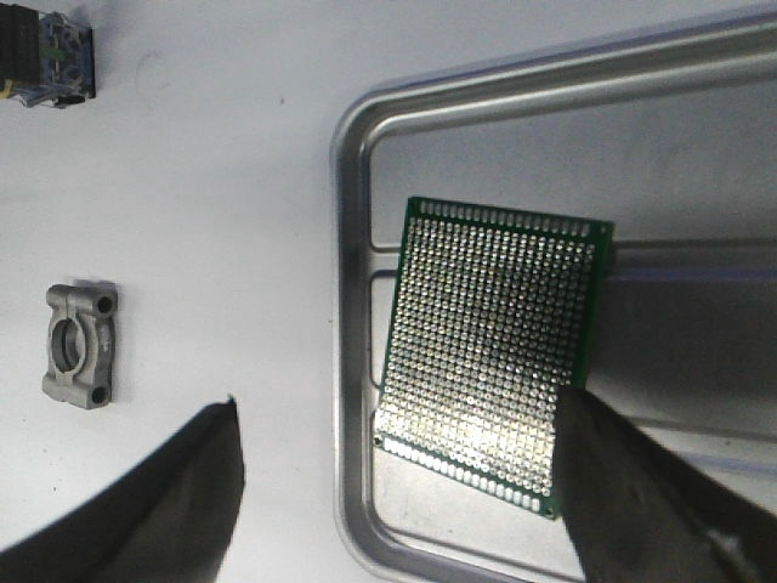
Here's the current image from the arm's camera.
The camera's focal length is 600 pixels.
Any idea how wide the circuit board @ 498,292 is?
A gripper closing on the circuit board @ 498,292 needs an opening of about 5.9 cm.

